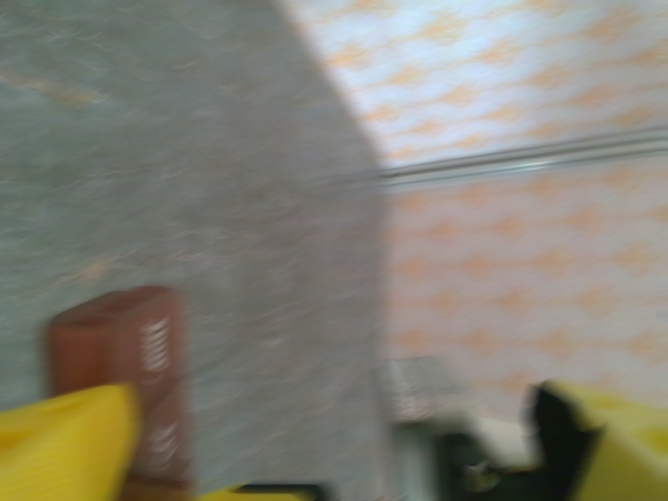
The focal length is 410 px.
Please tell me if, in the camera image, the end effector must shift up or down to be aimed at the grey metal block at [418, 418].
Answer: down
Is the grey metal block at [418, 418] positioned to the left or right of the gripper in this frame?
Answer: right
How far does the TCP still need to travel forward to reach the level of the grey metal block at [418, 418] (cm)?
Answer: ~1.0 cm
